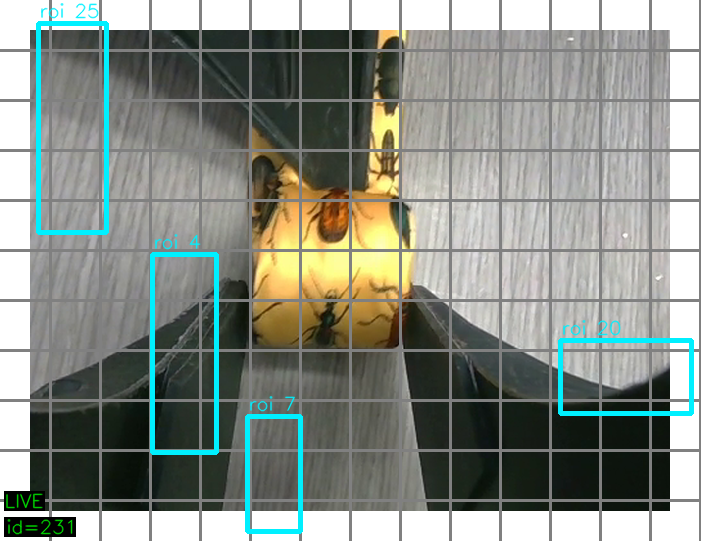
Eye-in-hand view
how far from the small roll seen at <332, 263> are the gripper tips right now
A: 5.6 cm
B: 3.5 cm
B: 3.5 cm
